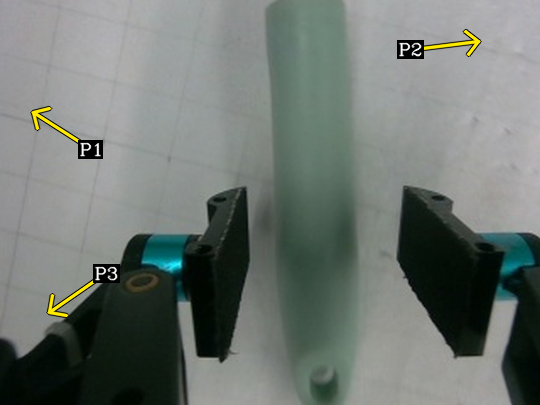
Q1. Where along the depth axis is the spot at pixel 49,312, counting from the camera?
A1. ~5.3 inches

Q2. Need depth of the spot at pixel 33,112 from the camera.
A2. ~5.1 inches

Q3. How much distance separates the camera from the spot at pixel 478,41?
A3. ~4.5 inches

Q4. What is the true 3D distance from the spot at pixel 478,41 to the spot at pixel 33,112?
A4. ~5.9 inches

